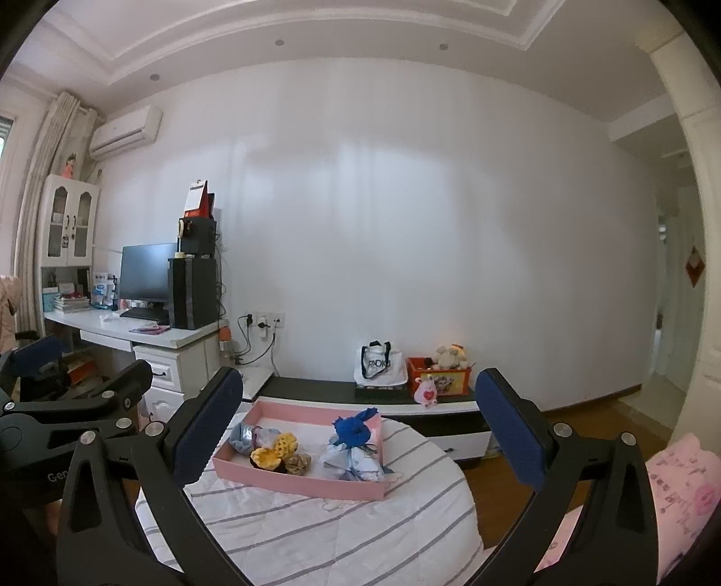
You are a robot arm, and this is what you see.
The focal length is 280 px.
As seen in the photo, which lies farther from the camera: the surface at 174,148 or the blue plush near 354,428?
the surface at 174,148
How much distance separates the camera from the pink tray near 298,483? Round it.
0.4 meters
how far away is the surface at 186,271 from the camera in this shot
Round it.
1.3 meters
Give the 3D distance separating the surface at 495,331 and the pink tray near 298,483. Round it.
1.6 meters
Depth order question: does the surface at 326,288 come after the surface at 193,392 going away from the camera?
yep
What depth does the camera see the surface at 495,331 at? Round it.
1.7 meters
